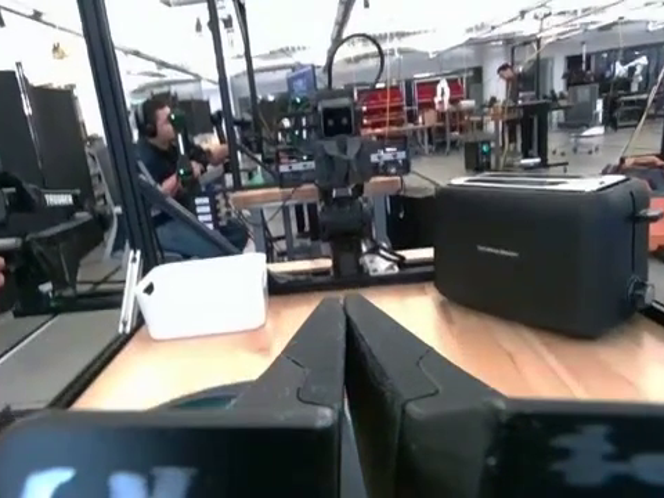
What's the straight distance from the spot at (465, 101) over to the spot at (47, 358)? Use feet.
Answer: roughly 14.4 ft
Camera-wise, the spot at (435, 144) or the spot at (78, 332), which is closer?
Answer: The spot at (78, 332).
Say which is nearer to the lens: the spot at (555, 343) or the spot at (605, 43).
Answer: The spot at (555, 343) is the nearer one.
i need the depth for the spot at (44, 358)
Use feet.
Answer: Close to 8.6 ft.
